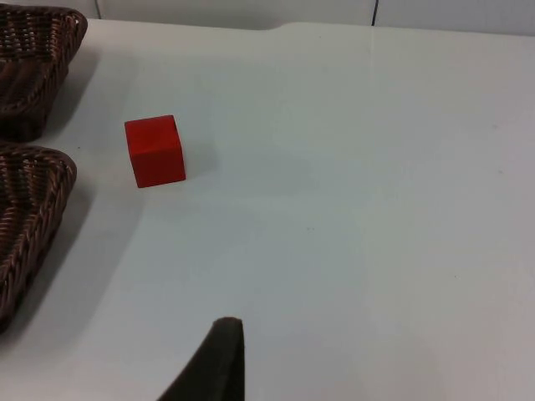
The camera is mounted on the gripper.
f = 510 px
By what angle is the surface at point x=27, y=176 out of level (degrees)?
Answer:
71 deg
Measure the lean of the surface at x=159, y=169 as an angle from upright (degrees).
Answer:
1 deg
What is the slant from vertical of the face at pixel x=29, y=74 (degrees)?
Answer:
89 deg
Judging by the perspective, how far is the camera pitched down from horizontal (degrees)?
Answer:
48 deg
